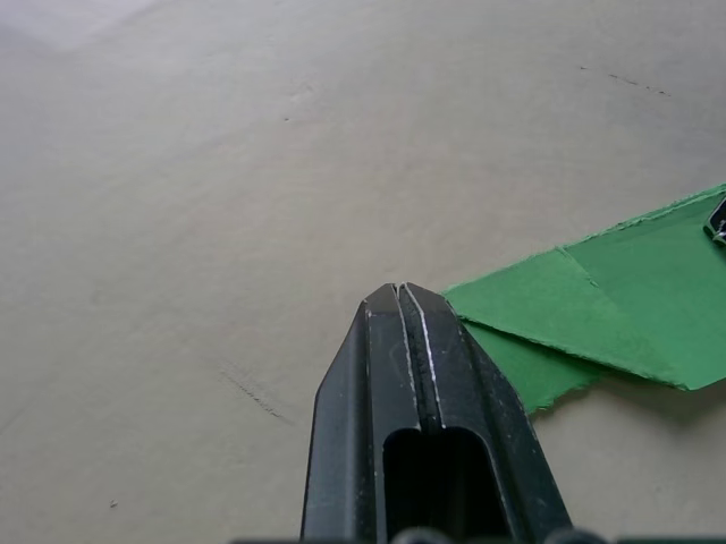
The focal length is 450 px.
Query: Quick one: pixel (x=557, y=241) or pixel (x=668, y=470), which is farther out from the camera?
Result: pixel (x=557, y=241)
Query: camera to pixel (x=193, y=213) distance pls
Result: approx. 11.9 centimeters
Query: Would you say pixel (x=638, y=245) sits under 20 centimeters away from the camera?
Result: yes
